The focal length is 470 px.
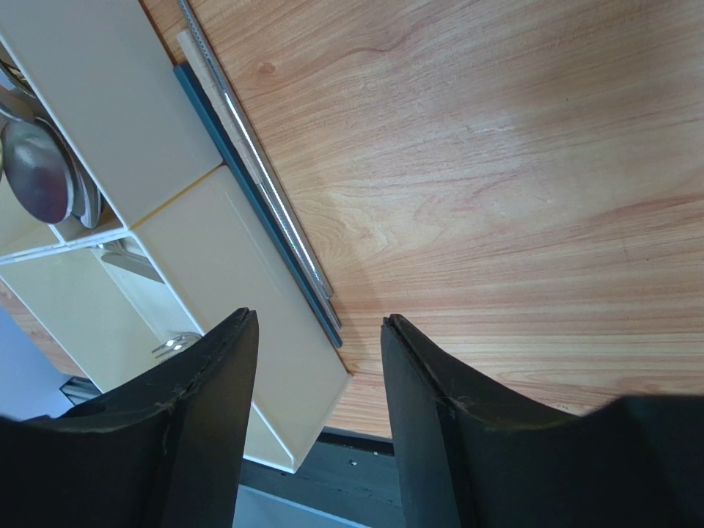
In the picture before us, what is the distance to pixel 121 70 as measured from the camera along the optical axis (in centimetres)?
20.7

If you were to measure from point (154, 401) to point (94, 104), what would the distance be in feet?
0.56

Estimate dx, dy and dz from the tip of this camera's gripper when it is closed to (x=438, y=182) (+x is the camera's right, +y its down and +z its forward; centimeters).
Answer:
(4.8, -5.1, 5.6)

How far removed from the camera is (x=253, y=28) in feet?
0.66

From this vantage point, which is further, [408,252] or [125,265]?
[125,265]

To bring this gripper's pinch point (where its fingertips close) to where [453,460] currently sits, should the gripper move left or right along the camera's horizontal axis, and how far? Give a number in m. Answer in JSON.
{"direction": "right", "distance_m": 0.026}

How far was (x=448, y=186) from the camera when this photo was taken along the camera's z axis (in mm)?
203

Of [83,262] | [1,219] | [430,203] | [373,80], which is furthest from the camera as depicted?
[83,262]

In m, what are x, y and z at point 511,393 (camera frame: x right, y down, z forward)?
(0.028, 0.023, 0.085)

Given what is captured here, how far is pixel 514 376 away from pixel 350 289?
0.323 ft

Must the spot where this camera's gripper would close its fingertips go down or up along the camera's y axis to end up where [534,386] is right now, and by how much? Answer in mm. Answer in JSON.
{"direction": "down", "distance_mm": 46}

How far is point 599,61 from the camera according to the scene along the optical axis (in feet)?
0.50

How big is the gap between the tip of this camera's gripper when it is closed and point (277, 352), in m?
0.13

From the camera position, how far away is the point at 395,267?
0.24m

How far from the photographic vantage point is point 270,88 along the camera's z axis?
0.21 metres

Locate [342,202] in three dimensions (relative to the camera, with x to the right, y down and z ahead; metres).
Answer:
(-0.005, -0.031, 0.236)

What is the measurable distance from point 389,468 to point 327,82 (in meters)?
0.30

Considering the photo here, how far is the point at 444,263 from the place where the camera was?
22.9 centimetres

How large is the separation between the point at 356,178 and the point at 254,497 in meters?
0.50

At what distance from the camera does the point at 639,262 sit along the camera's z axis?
0.606 ft

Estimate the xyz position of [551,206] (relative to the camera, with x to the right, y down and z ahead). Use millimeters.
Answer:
(77, -22, 187)

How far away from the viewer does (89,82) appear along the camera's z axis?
19.4 centimetres

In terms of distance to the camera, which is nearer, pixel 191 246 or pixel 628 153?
pixel 628 153

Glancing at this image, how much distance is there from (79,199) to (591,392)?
26.8 cm

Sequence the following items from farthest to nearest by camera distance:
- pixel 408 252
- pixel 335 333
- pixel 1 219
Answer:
pixel 1 219 → pixel 335 333 → pixel 408 252

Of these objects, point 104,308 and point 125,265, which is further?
point 104,308

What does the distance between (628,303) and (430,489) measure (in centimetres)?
15.2
